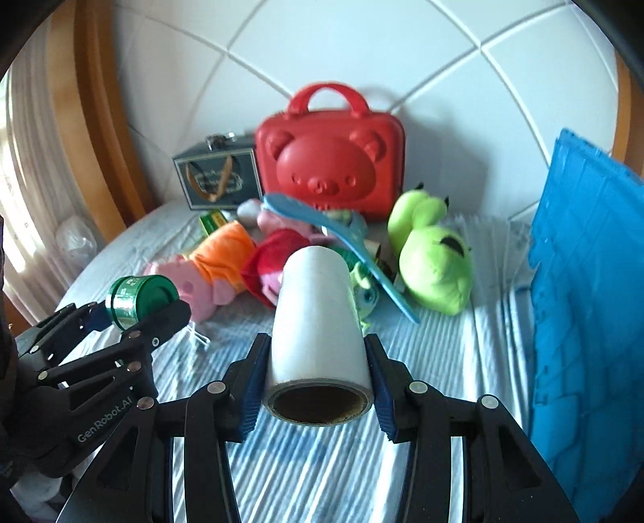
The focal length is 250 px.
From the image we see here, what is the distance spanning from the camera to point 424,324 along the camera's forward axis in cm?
33.1

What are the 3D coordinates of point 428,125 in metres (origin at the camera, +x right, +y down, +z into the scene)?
(0.244, -0.331, 0.438)

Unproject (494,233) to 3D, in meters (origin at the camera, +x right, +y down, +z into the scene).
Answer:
(0.412, -0.096, 0.466)

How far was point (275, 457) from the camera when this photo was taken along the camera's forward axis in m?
0.220

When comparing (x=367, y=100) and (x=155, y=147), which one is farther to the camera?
(x=155, y=147)

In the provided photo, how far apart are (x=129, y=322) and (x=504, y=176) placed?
0.713 m

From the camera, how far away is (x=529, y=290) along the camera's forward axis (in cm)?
33.9

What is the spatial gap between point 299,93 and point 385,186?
0.243 metres

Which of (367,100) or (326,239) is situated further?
(367,100)

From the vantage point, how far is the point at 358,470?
203 millimetres

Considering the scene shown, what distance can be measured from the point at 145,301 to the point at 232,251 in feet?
0.799

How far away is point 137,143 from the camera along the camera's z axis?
629 millimetres

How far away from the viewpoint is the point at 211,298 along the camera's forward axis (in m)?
0.347

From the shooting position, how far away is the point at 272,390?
0.086 metres

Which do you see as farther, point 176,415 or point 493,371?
point 493,371

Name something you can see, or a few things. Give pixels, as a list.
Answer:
- crate [584, 282]

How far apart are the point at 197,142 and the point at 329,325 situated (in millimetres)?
745

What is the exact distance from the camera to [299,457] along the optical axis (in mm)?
219
